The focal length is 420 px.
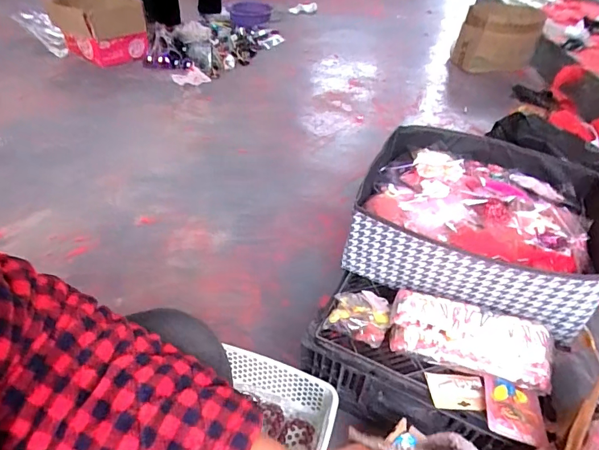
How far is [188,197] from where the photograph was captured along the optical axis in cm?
138.2

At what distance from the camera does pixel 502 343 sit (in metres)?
0.61

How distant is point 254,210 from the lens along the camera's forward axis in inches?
51.74

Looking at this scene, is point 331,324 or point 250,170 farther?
point 250,170

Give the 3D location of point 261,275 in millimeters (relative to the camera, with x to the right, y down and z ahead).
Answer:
(-99, 132, 1081)

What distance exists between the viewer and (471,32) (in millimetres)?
1946

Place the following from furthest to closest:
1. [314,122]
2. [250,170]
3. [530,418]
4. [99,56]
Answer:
[99,56] > [314,122] > [250,170] > [530,418]

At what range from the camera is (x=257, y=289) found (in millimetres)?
1026

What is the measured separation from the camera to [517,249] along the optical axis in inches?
25.52

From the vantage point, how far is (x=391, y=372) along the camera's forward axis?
655 mm

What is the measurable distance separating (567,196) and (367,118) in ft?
3.04

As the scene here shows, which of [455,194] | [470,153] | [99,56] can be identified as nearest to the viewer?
[455,194]

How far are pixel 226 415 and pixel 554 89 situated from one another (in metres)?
2.11

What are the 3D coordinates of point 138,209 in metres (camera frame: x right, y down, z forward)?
(-0.474, -0.044, 1.224)

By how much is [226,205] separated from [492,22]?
5.108ft

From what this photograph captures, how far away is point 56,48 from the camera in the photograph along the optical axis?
2430 mm

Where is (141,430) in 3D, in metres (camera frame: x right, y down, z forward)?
(-0.095, 0.124, 0.250)

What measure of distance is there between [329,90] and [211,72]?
64.1cm

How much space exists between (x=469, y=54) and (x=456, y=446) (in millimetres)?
2114

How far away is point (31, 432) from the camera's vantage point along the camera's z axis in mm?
251

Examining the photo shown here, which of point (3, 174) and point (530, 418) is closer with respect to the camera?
point (530, 418)

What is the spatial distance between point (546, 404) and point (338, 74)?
1.75 meters

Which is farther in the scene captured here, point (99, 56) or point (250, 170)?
point (99, 56)
